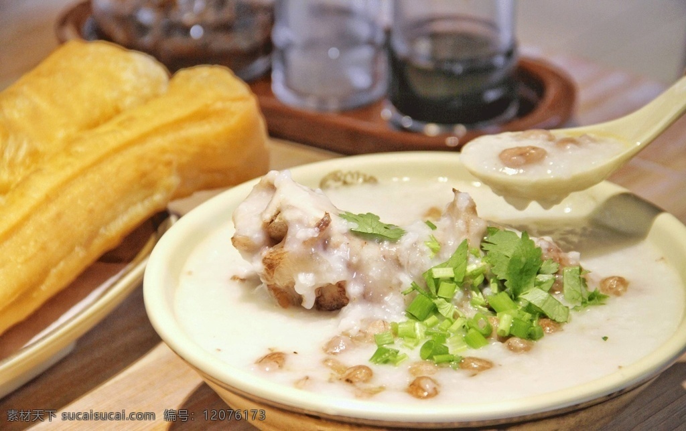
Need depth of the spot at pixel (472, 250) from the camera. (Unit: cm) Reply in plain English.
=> 37.0 cm or so.
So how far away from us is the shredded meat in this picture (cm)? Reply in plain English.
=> Roughly 36.3 cm.
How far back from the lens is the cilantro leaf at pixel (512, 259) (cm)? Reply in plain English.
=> The depth is 36.4 cm.
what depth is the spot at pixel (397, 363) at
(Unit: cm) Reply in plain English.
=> Estimated at 34.2 cm.
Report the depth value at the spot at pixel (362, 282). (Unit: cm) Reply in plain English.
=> I'd say 36.3 cm.
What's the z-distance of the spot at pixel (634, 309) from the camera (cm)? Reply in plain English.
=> 36.3 cm or so.
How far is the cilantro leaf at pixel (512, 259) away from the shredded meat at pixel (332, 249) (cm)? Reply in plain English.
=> Just about 5.5 cm.
